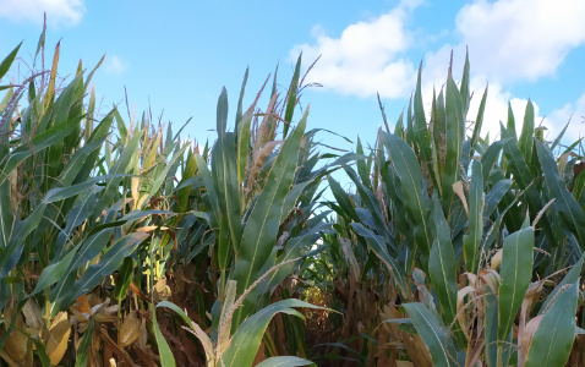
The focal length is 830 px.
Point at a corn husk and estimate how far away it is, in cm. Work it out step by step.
Pixel: (130, 329)
Edges: (124, 346), (136, 311)
Size in pixels = √((136 - 124)² + (346 - 311)²) = 37 px
True size ≈ 18.0 cm
Distance from the camera = focal length · true size / size in pixels = 830 · 18.0 / 37 = 403.8 cm
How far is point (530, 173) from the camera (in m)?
4.401
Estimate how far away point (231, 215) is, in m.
3.678
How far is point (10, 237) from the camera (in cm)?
357.0
